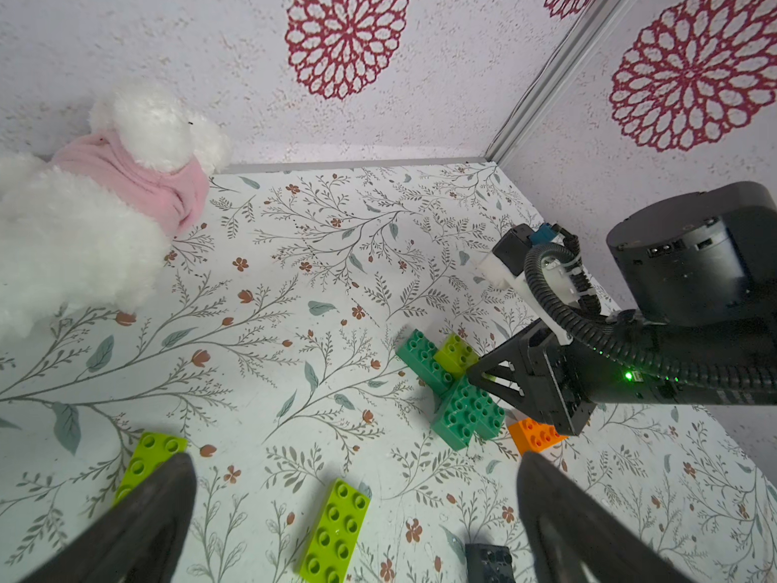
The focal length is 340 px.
If the lime green brick seen at <332, 546> were picked up and set down right beside the base green brick seen at <419, 351>, would it have moved mostly toward the camera or away from the camera?
a: toward the camera
b: away from the camera
b
If the image were rotated 180 degrees in its own plane, which side of the lime green brick seen at <332, 546> would the orange brick seen at <533, 437> be on, left or right?
a: left
b: right
a
If the two objects switched spots, which would shift left in the camera's view, the lime green brick seen at <332, 546> or the orange brick seen at <533, 437>?
a: the lime green brick
b: the orange brick
b
Suppose the lens is sharp at the distance of the lime green brick seen at <332, 546>. Is the base green brick seen at <419, 351> blurry from being behind the focus or in front of the focus?
a: in front of the focus
b: behind the focus
b
